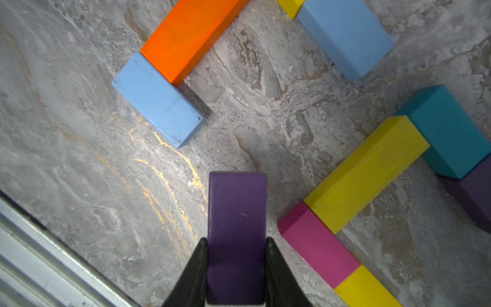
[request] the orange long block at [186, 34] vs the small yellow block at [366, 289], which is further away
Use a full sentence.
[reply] Depth comparison of the orange long block at [186, 34] and the small yellow block at [366, 289]: the farther is the small yellow block.
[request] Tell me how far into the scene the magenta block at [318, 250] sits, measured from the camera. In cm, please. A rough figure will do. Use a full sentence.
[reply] Seen from the camera, the magenta block at [318, 250] lies at a depth of 13 cm.
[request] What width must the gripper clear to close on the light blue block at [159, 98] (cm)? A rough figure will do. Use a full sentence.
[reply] To grasp the light blue block at [159, 98], the gripper must open about 3 cm.
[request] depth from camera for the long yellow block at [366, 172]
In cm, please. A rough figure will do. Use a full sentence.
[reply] The range from the camera to the long yellow block at [366, 172] is 12 cm.
